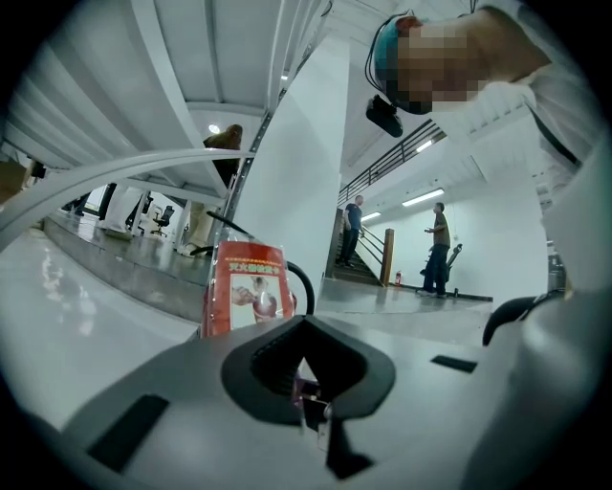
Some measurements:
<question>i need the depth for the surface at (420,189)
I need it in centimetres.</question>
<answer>about 313.3 cm</answer>
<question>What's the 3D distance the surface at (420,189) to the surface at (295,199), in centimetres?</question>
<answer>about 442.7 cm</answer>
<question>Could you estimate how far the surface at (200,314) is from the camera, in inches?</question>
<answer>about 14.4 in</answer>
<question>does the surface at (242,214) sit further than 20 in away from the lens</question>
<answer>no</answer>
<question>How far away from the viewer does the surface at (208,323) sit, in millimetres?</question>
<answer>about 105 mm</answer>
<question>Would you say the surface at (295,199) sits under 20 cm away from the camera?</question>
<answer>no</answer>
